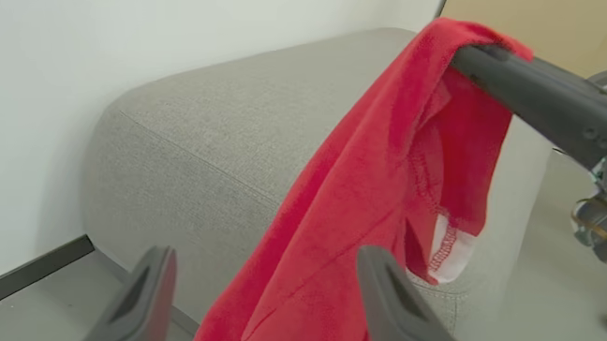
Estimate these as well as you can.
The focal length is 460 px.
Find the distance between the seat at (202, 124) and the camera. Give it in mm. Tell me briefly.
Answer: I'd estimate 562 millimetres.
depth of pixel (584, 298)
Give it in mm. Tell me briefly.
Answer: It's roughly 1044 millimetres from the lens.
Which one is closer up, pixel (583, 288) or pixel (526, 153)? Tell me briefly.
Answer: Pixel (526, 153), it seems.
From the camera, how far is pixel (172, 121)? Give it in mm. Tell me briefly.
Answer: Close to 564 millimetres.
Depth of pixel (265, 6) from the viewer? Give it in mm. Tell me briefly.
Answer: Roughly 867 millimetres.
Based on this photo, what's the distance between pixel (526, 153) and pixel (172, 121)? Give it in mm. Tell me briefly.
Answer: Looks like 555 millimetres.
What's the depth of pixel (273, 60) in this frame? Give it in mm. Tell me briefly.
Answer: Around 799 millimetres.
